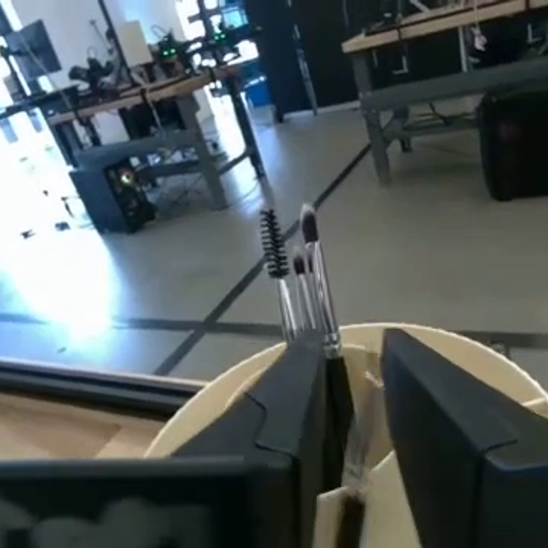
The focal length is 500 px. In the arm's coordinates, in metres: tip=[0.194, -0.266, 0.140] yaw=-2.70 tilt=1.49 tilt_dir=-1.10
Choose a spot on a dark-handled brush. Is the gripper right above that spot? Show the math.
Dark-handled brush: at (338, 385)
Spot straight below the gripper: (397, 469)
Error right in the image ≈ -0.011 m
Error up in the image ≈ 0.025 m
Image right, in the arm's axes = (cos(yaw), sin(yaw)) = (cos(-2.70), sin(-2.70)) = (-0.904, -0.427)
Image up, in the arm's axes = (-sin(yaw), cos(yaw)) = (0.427, -0.904)
Move = error right × image right + error up × image up = -0.011 × (-0.904, -0.427) + 0.025 × (0.427, -0.904) = (0.021, -0.018) m
Target = tip + move = (0.194, -0.266) + (0.021, -0.018) = (0.215, -0.284) m
Distance to move = √(0.021² + (-0.018)²) = 0.028 m
Lined up (within 0.02 m)? 0.028 ≥ 0.02, so no
